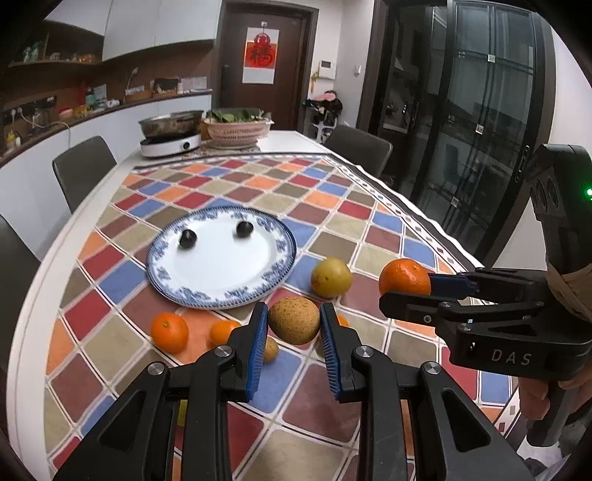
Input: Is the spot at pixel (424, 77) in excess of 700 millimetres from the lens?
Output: Yes
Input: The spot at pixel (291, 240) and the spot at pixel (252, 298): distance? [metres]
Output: 0.120 metres
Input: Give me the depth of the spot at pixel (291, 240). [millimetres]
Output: 334 millimetres
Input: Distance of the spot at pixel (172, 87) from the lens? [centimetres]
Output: 139.2 centimetres
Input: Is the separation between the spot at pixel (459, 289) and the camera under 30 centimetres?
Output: Yes
